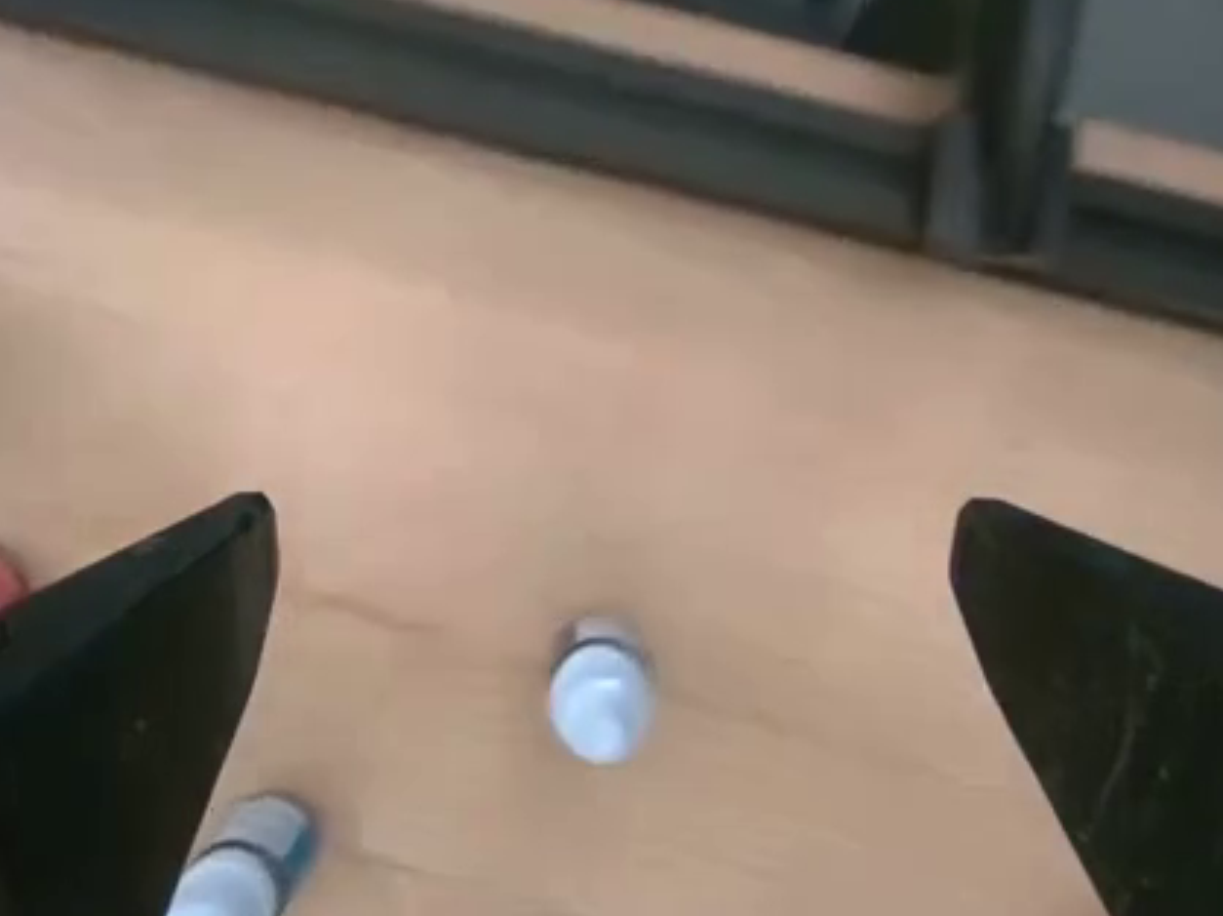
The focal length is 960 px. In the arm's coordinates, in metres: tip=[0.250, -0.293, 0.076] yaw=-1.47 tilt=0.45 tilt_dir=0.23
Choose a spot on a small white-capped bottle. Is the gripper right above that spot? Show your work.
Small white-capped bottle: at (598, 686)
Going straight down, the gripper lands at: (615, 523)
Error right in the picture ≈ -0.004 m
Error up in the picture ≈ -0.023 m
Picture right, in the arm's axes = (cos(yaw), sin(yaw)) = (cos(-1.47), sin(-1.47)) = (0.101, -0.995)
Picture up, in the arm's axes = (-sin(yaw), cos(yaw)) = (0.995, 0.101)
Move = error right × picture right + error up × picture up = -0.004 × (0.101, -0.995) + (-0.023) × (0.995, 0.101) = (-0.023, 0.002) m
New position = tip + move = (0.250, -0.293) + (-0.023, 0.002) = (0.227, -0.291) m
Distance to move = √((-0.023)² + 0.002²) = 0.023 m
Lined up (within 0.02 m)? 0.023 ≥ 0.02, so no
